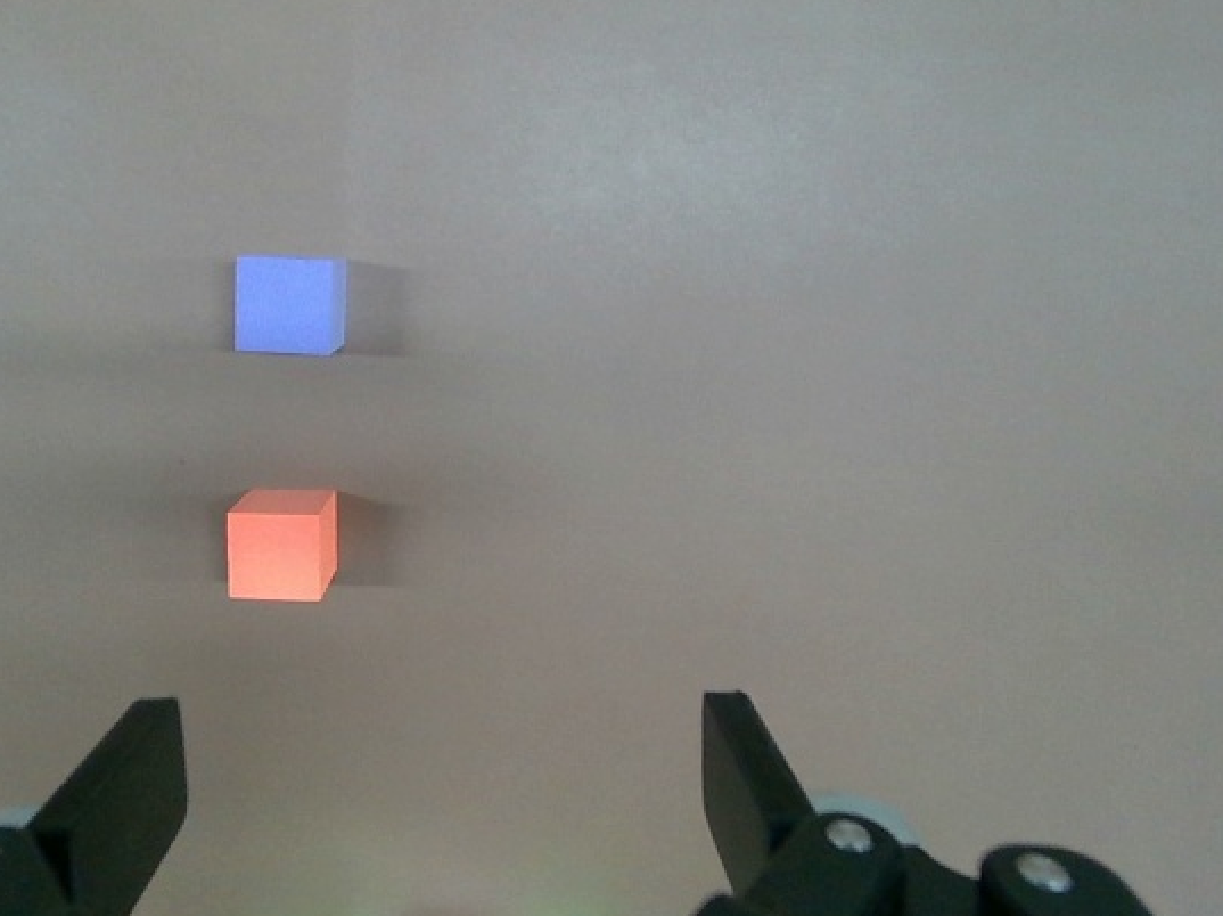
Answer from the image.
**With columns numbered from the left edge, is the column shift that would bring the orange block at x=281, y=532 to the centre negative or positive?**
Positive

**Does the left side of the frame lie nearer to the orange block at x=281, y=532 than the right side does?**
Yes

